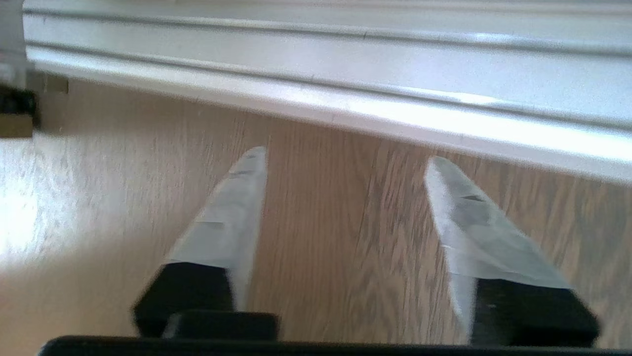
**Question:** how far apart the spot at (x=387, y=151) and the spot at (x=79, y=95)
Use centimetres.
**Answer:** approximately 52.1 cm

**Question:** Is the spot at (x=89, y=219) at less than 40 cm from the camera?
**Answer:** no

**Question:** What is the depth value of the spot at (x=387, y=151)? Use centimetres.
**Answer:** approximately 33.6 cm

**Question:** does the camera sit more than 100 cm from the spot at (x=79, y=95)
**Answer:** no

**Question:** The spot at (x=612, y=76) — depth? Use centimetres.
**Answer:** approximately 19.8 cm

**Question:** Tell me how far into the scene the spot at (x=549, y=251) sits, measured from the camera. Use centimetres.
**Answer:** approximately 29.1 cm

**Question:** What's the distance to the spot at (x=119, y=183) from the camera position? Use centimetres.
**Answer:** approximately 52.4 cm

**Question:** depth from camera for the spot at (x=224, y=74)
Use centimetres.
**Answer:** approximately 32.6 cm

